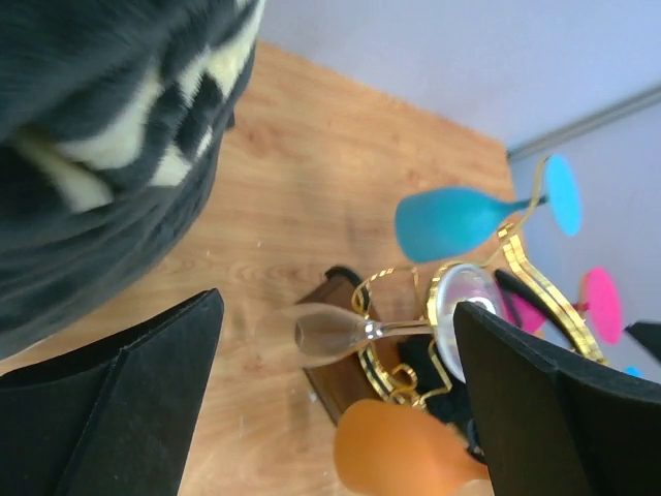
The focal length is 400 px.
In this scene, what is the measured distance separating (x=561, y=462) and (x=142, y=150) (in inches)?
4.59

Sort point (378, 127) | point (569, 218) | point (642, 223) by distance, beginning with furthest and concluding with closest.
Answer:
point (642, 223) → point (378, 127) → point (569, 218)

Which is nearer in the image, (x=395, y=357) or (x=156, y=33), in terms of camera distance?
(x=156, y=33)

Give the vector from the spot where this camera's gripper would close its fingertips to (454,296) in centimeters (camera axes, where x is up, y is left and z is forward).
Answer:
(-0.7, -6.9, 8.5)

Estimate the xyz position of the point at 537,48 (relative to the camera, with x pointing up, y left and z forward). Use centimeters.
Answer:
(32.6, -32.1, 63.8)

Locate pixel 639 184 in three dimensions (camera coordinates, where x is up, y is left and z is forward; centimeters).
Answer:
(13.6, -61.3, 80.5)

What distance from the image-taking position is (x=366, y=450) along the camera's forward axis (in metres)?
0.310

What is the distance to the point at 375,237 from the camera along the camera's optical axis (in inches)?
24.09

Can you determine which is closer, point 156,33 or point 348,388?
point 156,33

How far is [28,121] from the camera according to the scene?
77mm

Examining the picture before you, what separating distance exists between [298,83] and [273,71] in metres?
0.043

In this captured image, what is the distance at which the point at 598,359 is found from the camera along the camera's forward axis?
29.6cm

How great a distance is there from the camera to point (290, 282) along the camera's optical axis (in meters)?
0.498

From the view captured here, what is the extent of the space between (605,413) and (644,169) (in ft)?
3.131

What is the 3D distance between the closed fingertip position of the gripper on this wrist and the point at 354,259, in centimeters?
42.6

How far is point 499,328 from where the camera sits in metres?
0.108

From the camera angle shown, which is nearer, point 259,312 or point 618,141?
point 259,312

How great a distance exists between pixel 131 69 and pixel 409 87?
696mm

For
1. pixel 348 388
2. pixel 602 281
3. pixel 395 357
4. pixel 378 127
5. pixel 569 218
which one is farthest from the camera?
pixel 378 127

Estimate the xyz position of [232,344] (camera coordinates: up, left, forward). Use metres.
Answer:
(-0.100, 0.112, 0.433)

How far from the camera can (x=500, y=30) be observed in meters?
0.591

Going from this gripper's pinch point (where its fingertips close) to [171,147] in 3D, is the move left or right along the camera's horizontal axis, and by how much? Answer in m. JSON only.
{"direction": "left", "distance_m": 0.052}

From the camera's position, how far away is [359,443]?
31.6 centimetres

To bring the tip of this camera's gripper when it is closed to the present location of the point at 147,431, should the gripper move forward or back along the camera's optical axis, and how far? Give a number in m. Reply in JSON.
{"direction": "back", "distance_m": 0.056}

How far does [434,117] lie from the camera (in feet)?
2.631

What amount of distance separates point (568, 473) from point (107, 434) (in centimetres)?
8.8

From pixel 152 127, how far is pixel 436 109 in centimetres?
76.5
